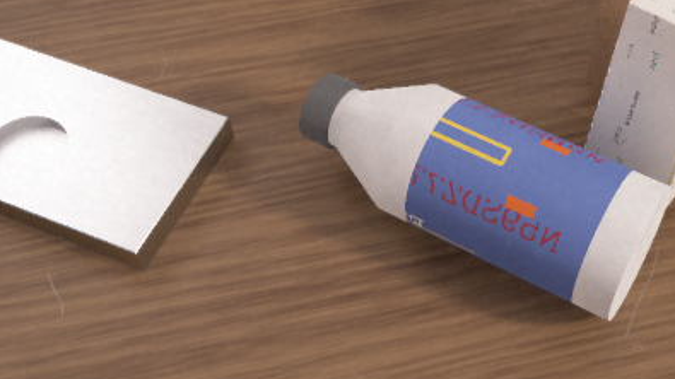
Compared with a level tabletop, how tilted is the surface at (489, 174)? 25 deg
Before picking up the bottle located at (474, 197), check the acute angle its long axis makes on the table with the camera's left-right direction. 33 deg
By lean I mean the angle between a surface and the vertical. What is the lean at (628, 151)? 14 deg
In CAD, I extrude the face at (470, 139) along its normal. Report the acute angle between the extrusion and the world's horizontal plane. 86 deg
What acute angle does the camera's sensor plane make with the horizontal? 34 deg
